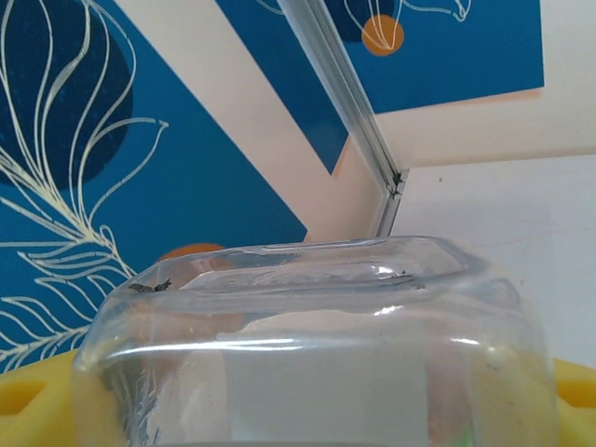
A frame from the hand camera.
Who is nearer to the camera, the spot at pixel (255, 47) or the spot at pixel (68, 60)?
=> Looks like the spot at pixel (68, 60).
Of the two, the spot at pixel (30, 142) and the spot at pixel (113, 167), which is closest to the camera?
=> It's the spot at pixel (30, 142).
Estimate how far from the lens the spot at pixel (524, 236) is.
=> Estimated at 510 millimetres.
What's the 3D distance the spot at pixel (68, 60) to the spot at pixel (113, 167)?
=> About 88 millimetres, straight-line.
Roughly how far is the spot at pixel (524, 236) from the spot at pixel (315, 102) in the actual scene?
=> That's roughly 358 millimetres.
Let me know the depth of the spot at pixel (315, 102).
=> About 556 millimetres from the camera.
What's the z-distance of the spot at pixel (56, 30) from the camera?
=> The depth is 279 millimetres.
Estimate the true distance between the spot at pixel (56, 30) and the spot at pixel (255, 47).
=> My estimate is 227 millimetres.
